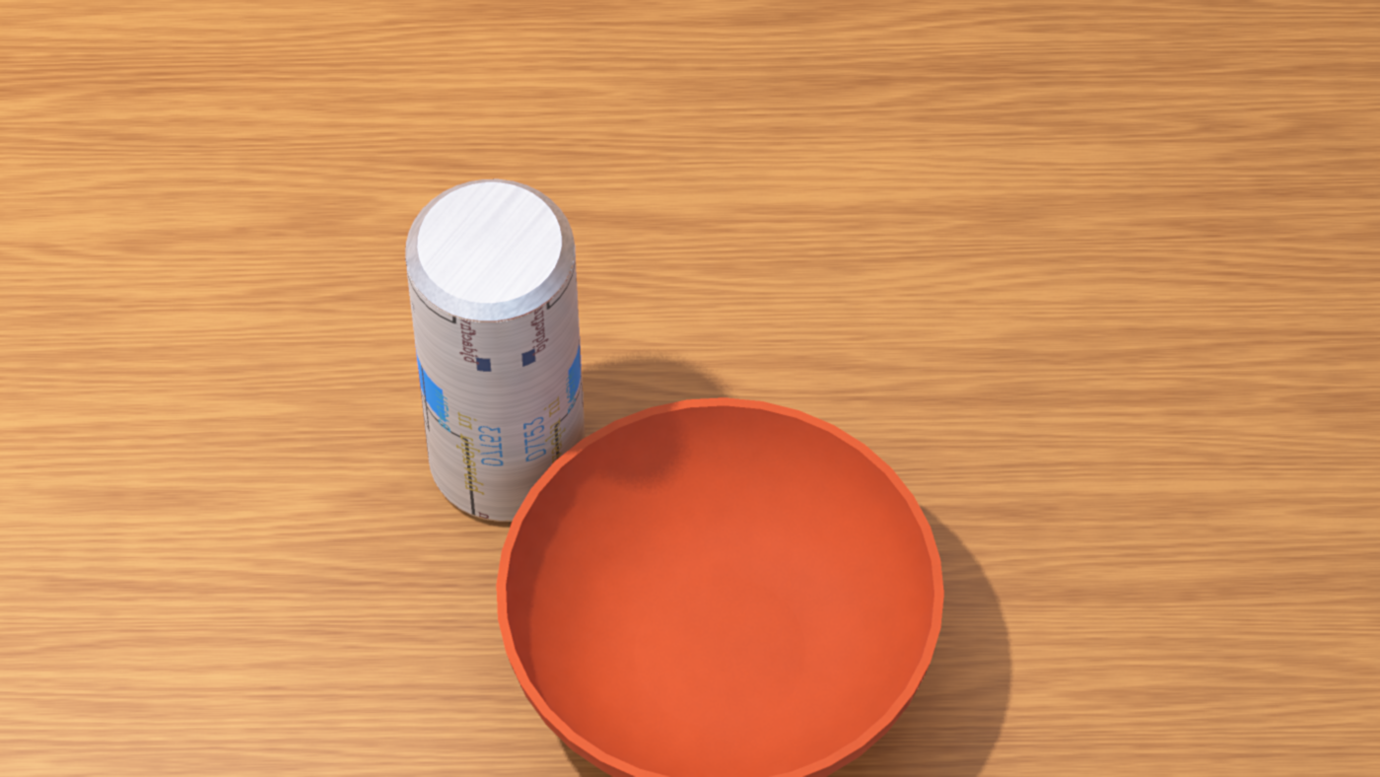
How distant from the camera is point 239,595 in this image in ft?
4.788

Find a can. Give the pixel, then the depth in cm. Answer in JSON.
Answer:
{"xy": [495, 341], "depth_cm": 137.1}

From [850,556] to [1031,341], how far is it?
0.113 meters

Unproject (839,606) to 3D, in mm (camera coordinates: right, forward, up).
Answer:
(49, 1448, -72)

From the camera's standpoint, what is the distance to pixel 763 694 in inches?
56.46

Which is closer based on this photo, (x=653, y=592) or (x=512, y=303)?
(x=512, y=303)

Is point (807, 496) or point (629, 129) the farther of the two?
point (629, 129)

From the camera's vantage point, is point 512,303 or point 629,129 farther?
point 629,129

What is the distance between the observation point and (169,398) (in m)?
1.499

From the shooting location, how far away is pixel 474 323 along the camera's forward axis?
4.472ft

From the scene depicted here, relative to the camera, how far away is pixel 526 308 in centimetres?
136.2

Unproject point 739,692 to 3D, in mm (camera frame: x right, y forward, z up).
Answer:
(16, 1435, -99)

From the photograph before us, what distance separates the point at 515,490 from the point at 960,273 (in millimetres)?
183

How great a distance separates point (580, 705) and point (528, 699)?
0.032m

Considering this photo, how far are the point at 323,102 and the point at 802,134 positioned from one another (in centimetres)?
17.1

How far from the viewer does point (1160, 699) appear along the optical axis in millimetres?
1437

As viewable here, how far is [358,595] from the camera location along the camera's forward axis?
4.787 ft

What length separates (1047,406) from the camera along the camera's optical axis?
1.495 meters
